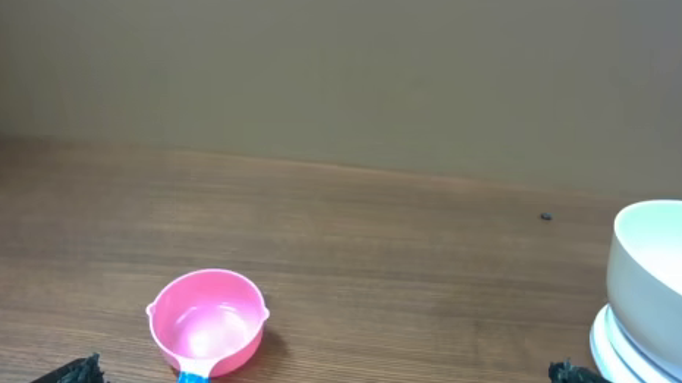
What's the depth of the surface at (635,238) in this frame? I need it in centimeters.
34.0 cm
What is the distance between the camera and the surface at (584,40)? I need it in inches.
21.4 in
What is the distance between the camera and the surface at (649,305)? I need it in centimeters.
27.1 cm
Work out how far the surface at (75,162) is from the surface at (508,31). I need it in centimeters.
53.0 cm
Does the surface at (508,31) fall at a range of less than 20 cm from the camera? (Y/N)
N
